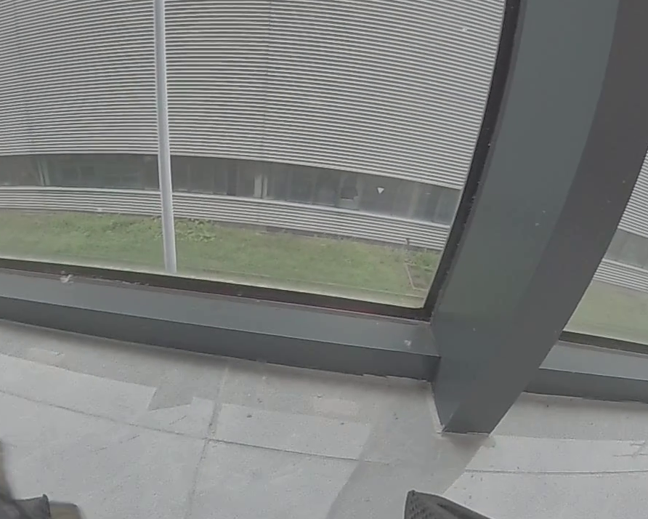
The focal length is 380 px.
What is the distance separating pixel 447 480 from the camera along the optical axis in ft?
1.173

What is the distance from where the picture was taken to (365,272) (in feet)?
1.653

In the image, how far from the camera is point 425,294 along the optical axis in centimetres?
51.7

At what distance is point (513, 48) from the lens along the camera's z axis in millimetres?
367

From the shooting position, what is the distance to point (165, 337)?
1.429 ft

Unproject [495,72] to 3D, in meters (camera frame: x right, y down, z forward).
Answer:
(0.191, -0.200, 0.392)

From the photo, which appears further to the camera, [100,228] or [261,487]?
[100,228]

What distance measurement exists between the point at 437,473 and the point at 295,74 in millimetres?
443

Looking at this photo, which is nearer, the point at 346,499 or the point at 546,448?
the point at 346,499

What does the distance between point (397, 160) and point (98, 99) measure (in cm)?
35.5

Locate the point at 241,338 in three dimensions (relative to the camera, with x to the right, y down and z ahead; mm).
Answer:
(-97, 94, 441)

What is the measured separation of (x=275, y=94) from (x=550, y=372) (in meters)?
0.488

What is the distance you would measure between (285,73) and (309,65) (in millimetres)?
27

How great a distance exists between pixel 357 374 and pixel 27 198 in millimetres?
512

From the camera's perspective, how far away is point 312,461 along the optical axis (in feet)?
1.144

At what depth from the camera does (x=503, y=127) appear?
38.8 centimetres

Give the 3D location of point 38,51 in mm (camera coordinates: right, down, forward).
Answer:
(-320, -267, 343)

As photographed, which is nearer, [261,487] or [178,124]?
[261,487]

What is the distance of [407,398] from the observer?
44.9cm

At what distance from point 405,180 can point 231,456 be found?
35.8cm

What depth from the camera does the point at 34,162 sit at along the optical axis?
40.3 centimetres
